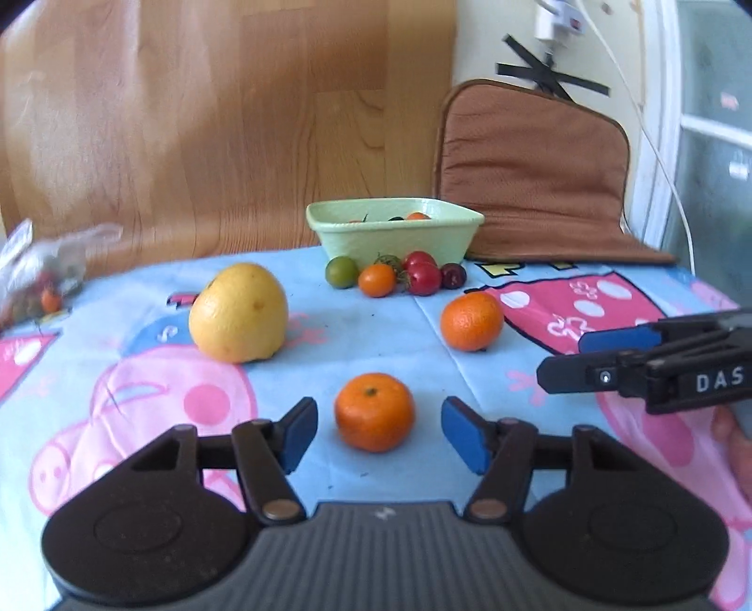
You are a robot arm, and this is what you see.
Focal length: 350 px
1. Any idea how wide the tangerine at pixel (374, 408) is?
It measures about 3.6 cm.
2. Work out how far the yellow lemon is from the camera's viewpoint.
I'd estimate 17.9 cm.
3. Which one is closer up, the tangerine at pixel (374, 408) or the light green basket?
The nearer one is the tangerine.
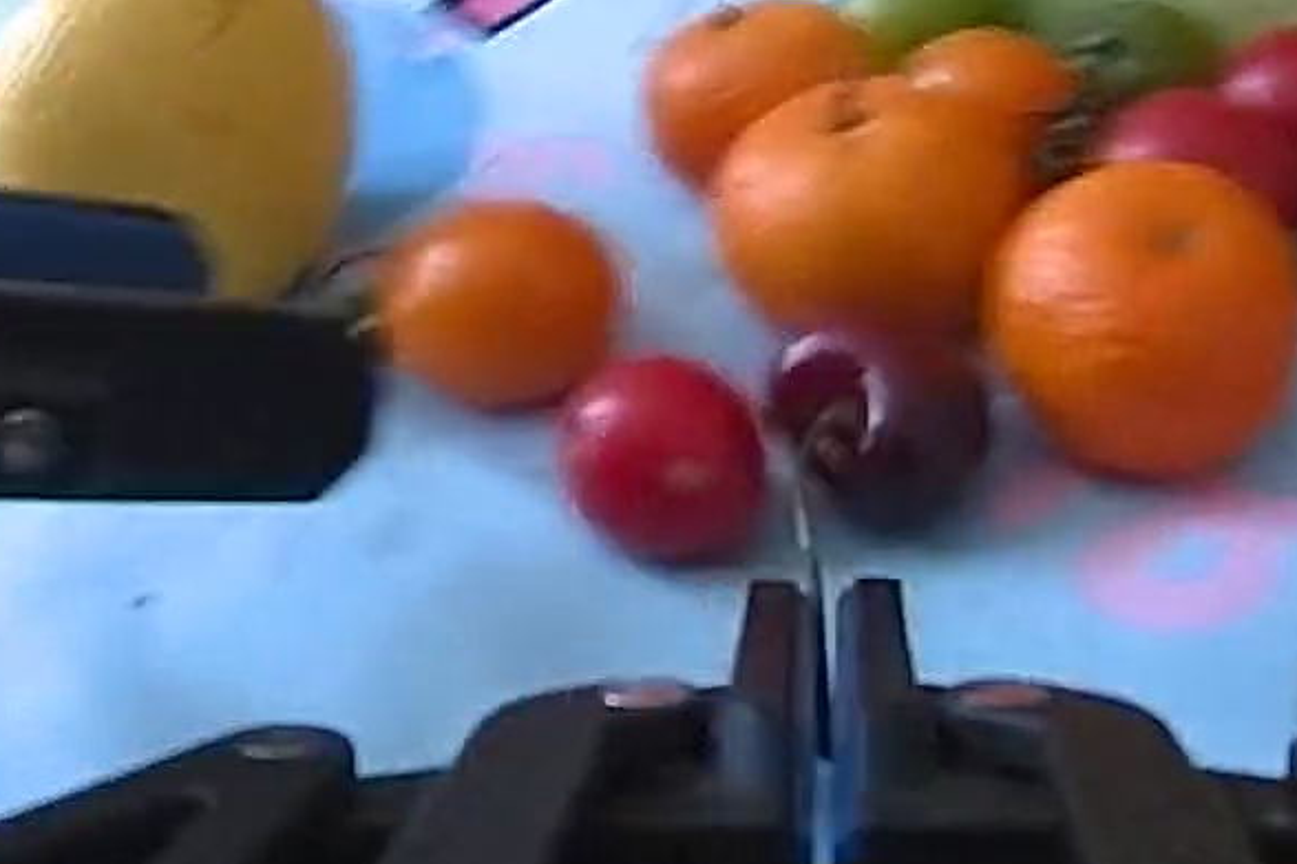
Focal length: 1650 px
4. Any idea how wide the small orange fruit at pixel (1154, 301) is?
It measures about 3.7 cm.
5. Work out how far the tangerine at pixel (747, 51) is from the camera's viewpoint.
I'd estimate 24.8 cm.
